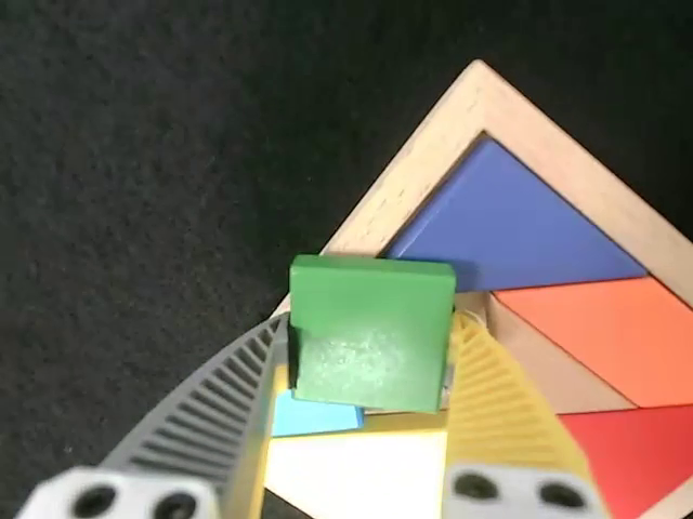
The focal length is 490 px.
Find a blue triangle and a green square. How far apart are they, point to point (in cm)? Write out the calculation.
Blue triangle: pixel (494, 222), depth ≈ 10.9 cm
Green square: pixel (371, 318), depth ≈ 11.2 cm
Difference in the image plane ≈ 3.4 cm
Depth difference = 11.2 - 10.9 = 0.3 cm
Distance = √(difference in the image plane² + depth difference²) = √(3.4² + 0.3²) = 3.4 cm
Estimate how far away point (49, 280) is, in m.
0.126
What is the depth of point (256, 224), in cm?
11.7
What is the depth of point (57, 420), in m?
0.140
